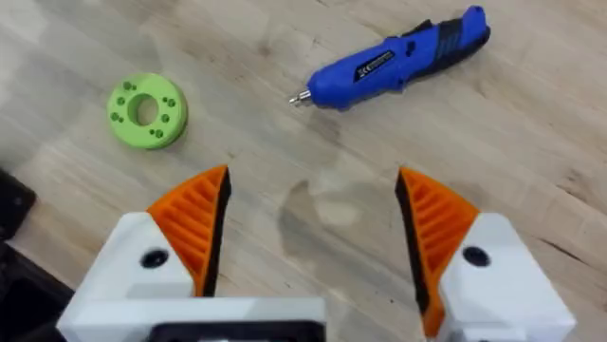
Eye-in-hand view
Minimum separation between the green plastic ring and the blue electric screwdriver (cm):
12
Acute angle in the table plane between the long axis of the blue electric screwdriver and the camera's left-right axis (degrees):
24
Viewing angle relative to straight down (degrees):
4
